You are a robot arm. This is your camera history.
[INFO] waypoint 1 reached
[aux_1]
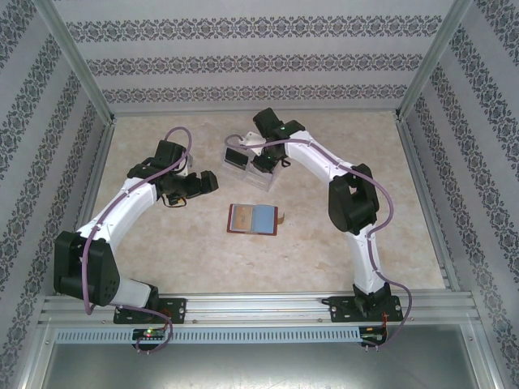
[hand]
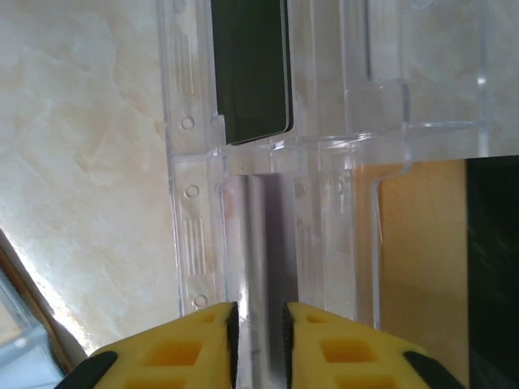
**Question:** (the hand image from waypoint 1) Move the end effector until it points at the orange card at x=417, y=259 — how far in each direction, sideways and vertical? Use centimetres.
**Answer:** Adjust 5cm to the right and 1cm up.

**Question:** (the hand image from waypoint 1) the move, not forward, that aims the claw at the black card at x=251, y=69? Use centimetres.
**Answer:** Shift it 0cm to the left and 6cm up.

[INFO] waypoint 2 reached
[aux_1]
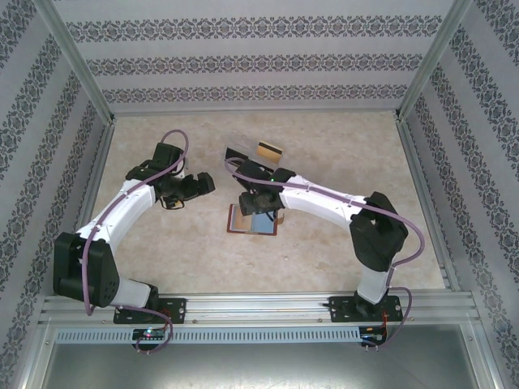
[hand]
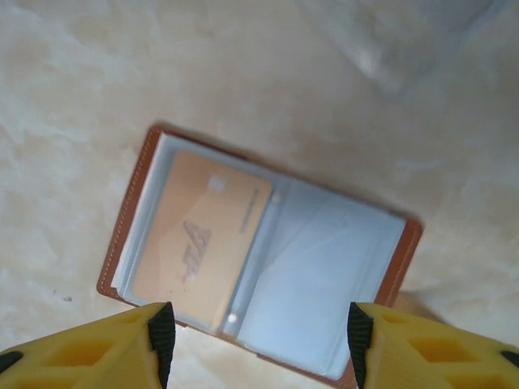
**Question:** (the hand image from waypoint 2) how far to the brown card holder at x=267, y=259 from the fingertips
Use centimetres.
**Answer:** Around 8cm, I'd say.

